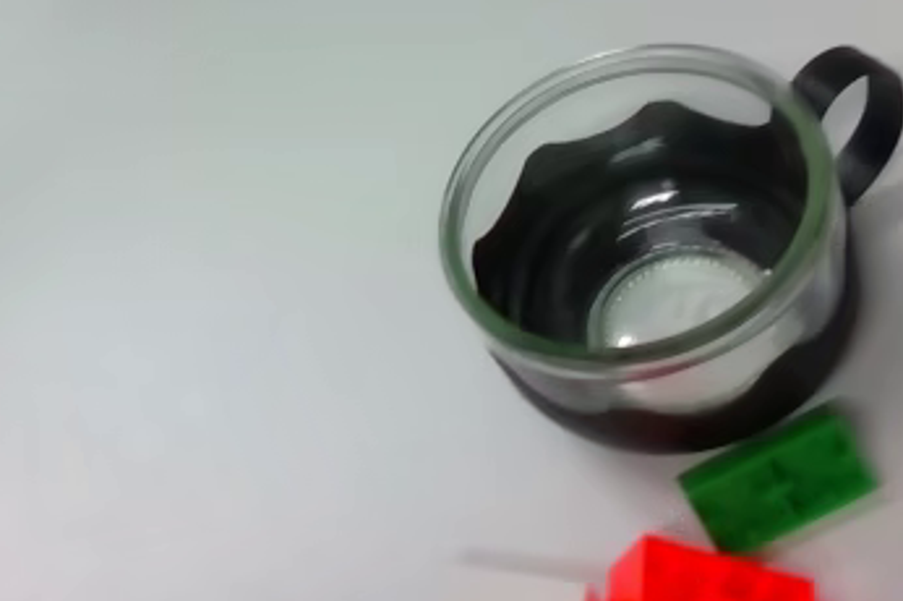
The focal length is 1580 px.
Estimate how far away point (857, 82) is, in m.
0.351
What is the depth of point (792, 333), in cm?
29.2
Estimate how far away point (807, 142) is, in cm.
29.3
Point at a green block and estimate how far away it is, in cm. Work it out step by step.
Position in the image: (794, 474)
Edge pixels: (702, 521), (854, 445)
Size in the image = √((854 - 702)² + (521 - 445)²) = 170 px
True size ≈ 3.1 cm
Depth = focal length × true size / size in the image = 1580 × 3.1 / 170 = 28.8 cm
